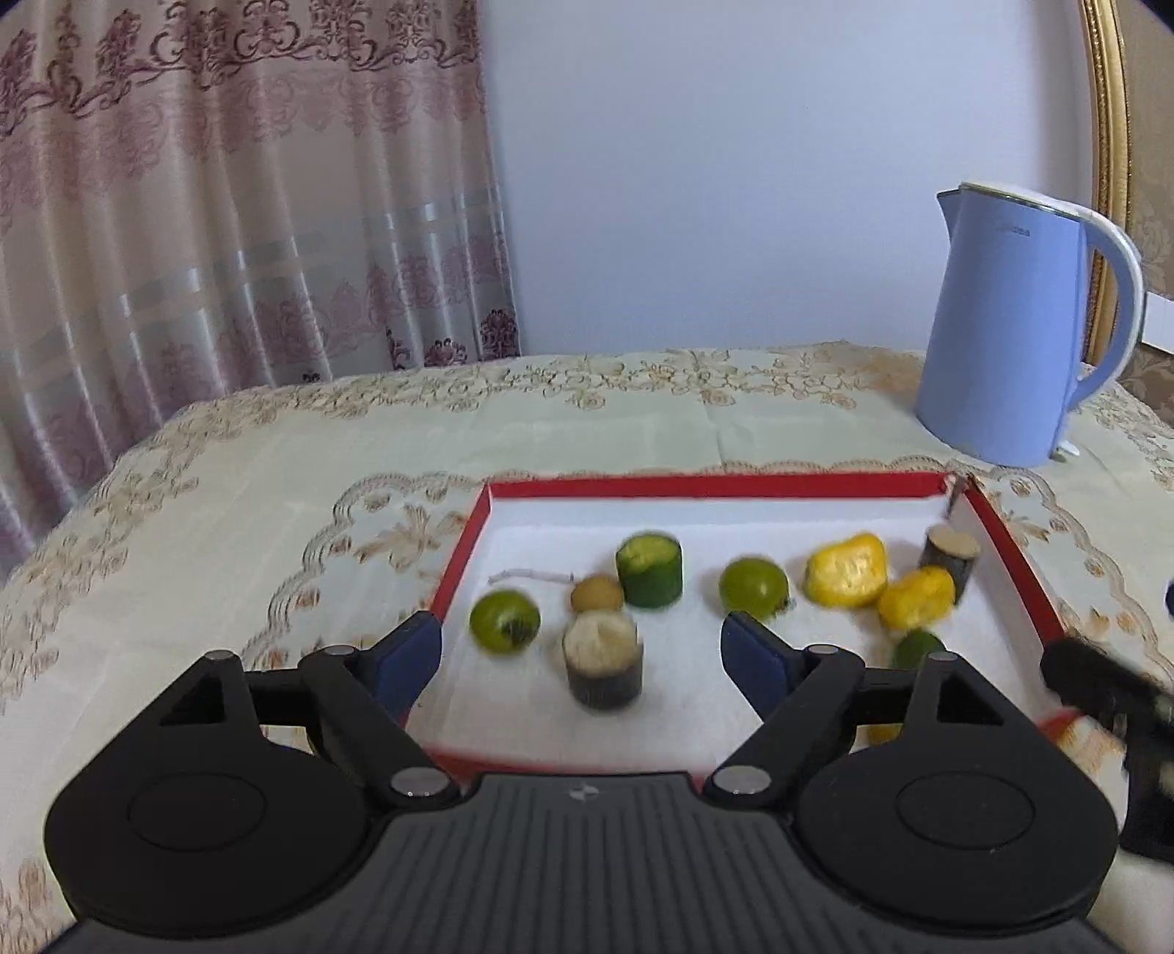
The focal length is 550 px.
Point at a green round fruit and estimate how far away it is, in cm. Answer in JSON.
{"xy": [505, 622], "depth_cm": 24.7}
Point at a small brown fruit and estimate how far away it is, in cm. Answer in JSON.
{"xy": [596, 595], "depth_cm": 26.7}
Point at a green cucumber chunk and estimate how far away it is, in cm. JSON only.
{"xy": [650, 571], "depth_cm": 26.5}
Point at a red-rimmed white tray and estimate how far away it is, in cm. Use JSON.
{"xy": [720, 486], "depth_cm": 32.7}
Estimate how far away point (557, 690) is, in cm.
24.6
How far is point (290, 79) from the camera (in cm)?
63.4
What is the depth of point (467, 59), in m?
0.955
